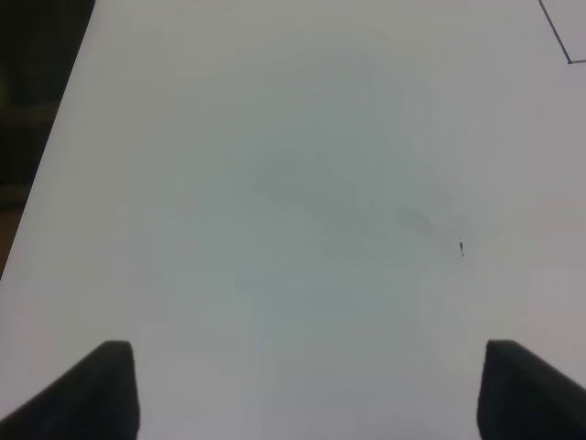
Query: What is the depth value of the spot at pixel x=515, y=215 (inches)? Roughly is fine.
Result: Looks like 16 in.
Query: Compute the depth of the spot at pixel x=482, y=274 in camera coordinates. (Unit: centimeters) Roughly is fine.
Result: Somewhere near 38 cm.
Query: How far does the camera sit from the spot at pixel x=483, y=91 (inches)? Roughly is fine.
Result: Estimated at 19 in.
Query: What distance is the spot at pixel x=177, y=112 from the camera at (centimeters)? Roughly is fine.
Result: Around 49 cm.
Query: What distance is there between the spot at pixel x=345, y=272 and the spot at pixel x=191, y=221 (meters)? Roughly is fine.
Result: 0.13 m
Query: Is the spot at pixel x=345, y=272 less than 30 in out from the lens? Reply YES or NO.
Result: YES
